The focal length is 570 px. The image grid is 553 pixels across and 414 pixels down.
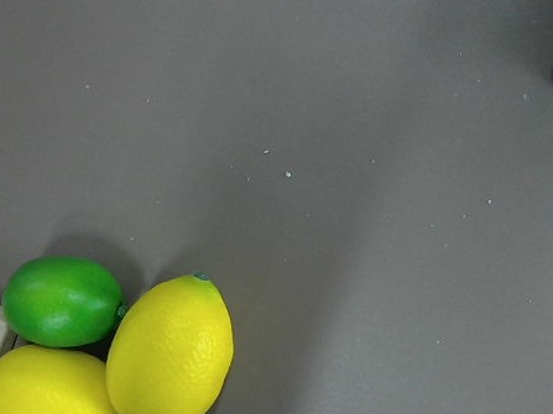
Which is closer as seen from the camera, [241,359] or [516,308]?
[516,308]

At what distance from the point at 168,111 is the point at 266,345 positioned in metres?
0.157

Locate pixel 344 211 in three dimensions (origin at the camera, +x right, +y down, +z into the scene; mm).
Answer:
(41, 3, 342)

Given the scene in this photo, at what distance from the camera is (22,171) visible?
37.6cm

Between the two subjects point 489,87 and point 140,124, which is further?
point 140,124

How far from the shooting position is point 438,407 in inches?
13.17

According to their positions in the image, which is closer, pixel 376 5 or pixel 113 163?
pixel 376 5

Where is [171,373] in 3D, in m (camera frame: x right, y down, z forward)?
(-0.056, 0.088, 0.304)

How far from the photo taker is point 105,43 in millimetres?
365

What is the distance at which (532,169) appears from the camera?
32.4 centimetres

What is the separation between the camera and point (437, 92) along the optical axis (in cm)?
33.2

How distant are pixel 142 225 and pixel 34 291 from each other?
2.90 inches

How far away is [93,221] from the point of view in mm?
368

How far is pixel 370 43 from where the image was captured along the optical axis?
338 millimetres

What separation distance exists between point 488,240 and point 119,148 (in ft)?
0.760

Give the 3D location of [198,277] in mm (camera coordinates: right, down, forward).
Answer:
(-45, 40, 329)

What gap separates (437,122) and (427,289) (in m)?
0.098

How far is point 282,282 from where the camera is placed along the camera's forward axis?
34.9cm

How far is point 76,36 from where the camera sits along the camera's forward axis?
36.9cm

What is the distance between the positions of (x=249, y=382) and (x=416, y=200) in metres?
0.150

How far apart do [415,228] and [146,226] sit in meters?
0.166
